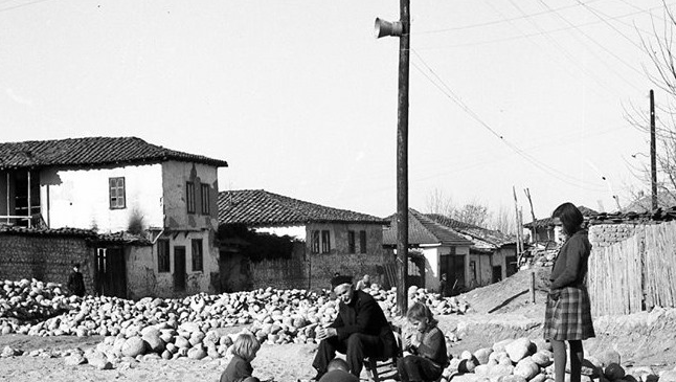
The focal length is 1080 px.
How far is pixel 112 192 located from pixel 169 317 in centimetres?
1890

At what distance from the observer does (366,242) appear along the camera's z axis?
54.2 meters

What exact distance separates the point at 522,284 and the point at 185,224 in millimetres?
18076

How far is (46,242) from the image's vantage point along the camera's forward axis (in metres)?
33.9

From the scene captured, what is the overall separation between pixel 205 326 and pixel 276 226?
28.4 meters

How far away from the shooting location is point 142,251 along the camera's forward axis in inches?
1570

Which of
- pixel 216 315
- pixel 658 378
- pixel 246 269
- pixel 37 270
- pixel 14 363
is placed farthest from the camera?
pixel 246 269

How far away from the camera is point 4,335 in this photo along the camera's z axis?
21.9 metres

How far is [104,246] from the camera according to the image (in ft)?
125

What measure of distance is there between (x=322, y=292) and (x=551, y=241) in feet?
29.7

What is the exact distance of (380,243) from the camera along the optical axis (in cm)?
5544

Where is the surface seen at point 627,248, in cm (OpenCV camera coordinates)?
(441, 88, 1654)

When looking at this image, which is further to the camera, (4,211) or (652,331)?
(4,211)

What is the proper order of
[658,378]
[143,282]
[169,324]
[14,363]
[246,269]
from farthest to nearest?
[246,269], [143,282], [169,324], [14,363], [658,378]

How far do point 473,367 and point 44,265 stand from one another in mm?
23840

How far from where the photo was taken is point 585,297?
979 cm

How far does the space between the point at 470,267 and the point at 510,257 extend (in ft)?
20.6

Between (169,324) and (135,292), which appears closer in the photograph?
(169,324)

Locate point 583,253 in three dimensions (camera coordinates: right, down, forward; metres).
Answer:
(2.20, 0.56, 9.71)

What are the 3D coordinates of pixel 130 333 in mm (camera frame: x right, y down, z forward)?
(-3802, 2604, 19651)

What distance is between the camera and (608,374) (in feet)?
34.2

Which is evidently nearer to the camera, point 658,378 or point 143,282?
point 658,378

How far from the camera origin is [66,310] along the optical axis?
27599mm
